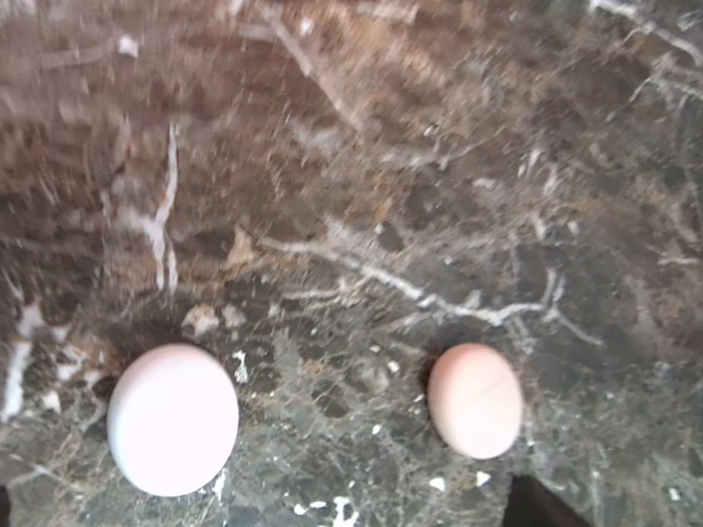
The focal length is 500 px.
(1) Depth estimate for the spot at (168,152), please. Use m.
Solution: Approximately 0.215m.
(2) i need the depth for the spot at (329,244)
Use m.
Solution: Approximately 0.255m.
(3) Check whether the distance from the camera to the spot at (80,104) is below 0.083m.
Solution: Nope.
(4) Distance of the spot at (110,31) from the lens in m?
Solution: Approximately 0.208m.
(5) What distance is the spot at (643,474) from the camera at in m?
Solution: Approximately 0.348m.
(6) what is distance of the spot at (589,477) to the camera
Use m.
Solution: Approximately 0.323m.
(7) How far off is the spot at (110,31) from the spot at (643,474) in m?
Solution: Approximately 0.374m.
